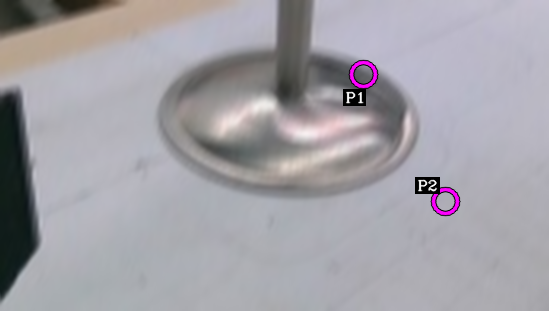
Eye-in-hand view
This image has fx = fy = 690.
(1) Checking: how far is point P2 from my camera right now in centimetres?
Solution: 35.0cm
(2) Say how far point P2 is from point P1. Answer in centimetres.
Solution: 12.2cm
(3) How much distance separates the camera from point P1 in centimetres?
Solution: 44.1cm
